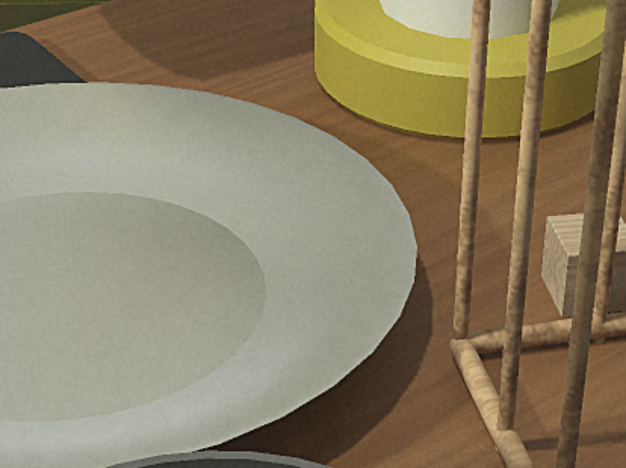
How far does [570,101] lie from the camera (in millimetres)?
649

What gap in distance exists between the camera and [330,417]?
0.50 m

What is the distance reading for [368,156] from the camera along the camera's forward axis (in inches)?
25.10

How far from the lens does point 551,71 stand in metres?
0.64

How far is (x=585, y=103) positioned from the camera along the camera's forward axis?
2.155 feet

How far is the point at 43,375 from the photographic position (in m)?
0.51

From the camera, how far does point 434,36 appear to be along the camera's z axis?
0.65 m

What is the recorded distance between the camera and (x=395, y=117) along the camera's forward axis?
64.8cm
